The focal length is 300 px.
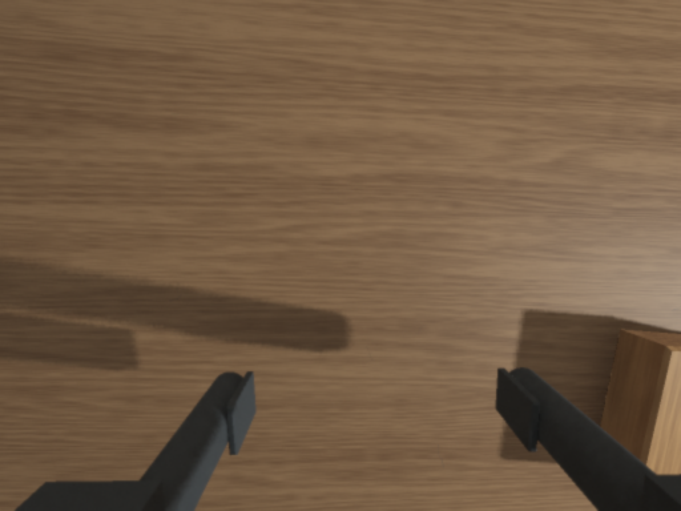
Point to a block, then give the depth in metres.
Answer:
(647, 398), 0.115 metres

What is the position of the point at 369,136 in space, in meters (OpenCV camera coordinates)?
(0.011, -0.044, 0.113)

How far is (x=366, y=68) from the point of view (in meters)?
0.110

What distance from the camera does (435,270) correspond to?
120 mm

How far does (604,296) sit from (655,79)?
87mm

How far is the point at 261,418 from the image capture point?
0.123 metres

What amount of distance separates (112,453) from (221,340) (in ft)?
0.209

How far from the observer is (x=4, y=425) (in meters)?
0.116

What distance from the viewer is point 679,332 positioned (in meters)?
0.131

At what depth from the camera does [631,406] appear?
0.395 ft

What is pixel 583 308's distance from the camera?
0.126 m

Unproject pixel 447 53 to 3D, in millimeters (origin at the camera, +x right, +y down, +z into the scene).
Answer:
(39, -74, 111)

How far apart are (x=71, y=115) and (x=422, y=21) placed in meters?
0.129

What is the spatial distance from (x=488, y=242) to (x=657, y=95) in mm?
87

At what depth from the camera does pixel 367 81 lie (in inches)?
4.35
